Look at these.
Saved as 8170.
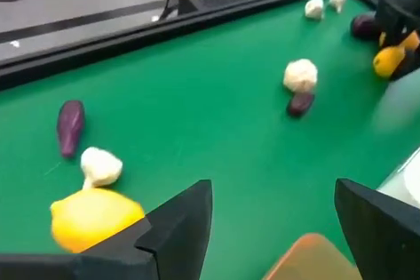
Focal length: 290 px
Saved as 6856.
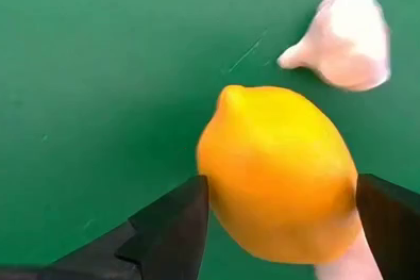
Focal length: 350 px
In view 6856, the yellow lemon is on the right.
